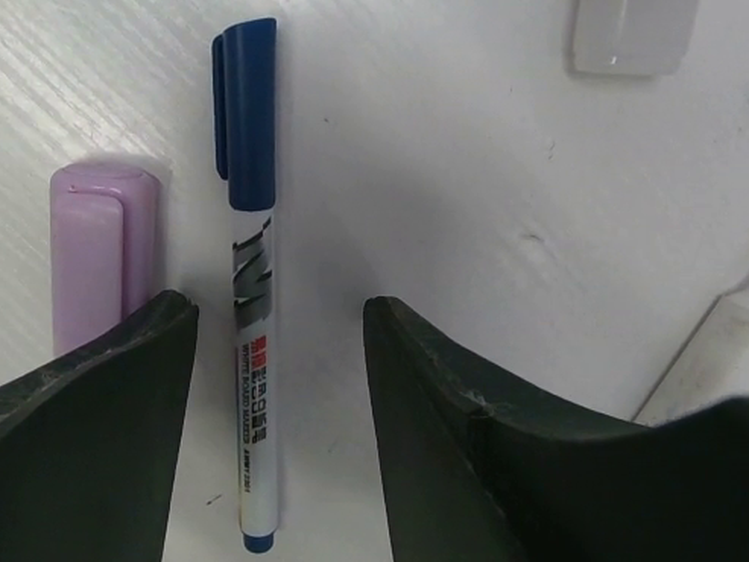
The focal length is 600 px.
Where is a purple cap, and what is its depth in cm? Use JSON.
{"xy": [104, 202], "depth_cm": 12.9}
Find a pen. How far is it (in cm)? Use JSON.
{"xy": [242, 53], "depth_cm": 12.7}
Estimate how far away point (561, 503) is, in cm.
5.1
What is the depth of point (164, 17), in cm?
13.3
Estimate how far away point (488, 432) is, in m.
0.064
